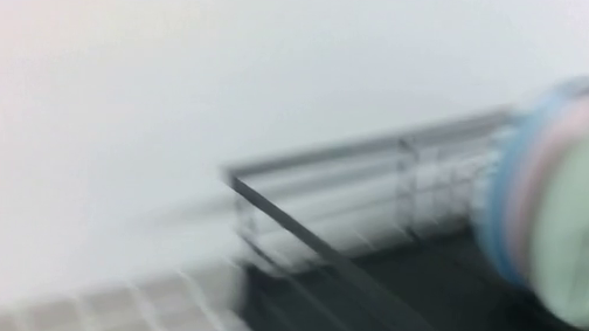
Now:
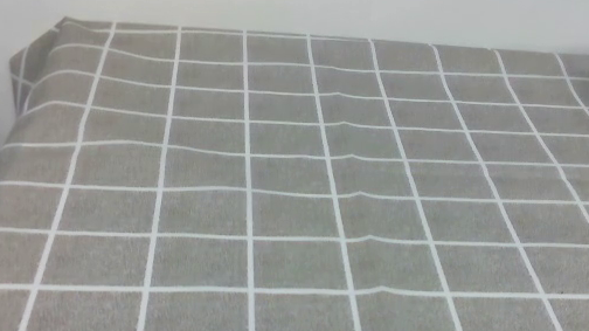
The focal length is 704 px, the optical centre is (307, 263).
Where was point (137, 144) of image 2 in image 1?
out of view
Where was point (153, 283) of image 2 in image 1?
out of view
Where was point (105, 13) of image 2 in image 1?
out of view
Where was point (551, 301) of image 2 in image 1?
out of view
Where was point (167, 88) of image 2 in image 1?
out of view
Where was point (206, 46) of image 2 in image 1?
out of view
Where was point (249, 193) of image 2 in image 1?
out of view
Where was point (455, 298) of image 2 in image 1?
out of view
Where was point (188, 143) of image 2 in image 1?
out of view
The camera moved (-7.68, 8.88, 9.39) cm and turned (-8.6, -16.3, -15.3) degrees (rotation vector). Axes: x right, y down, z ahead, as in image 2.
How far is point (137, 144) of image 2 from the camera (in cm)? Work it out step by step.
Match in image 1: out of view, so can't triangulate
Depth ~ 40.7 cm
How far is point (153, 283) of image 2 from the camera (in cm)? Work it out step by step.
Match in image 1: out of view, so can't triangulate
Depth ~ 32.4 cm
